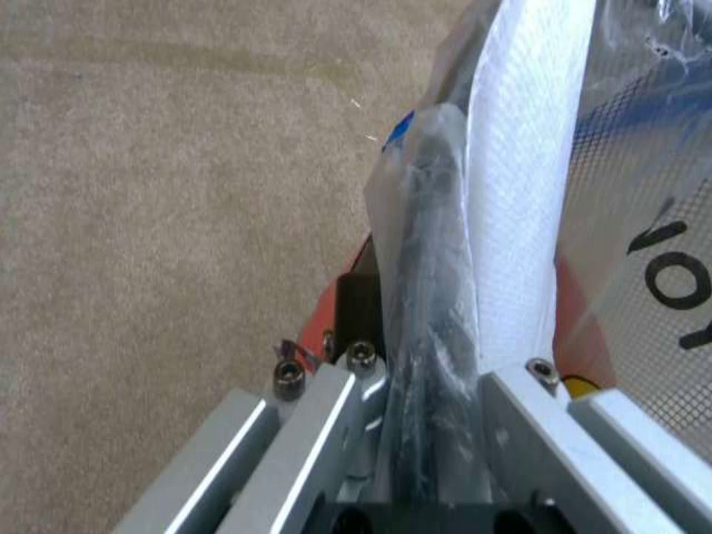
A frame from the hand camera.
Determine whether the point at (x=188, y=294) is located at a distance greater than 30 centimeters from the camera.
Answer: yes
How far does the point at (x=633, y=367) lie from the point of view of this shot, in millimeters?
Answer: 195 millimeters
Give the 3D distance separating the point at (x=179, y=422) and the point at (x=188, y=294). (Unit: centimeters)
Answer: 10.9 centimeters
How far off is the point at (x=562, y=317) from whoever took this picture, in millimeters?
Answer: 212 millimeters
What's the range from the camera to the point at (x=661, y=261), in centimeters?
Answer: 17.6 centimeters
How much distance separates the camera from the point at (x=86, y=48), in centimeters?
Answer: 51.0 centimeters
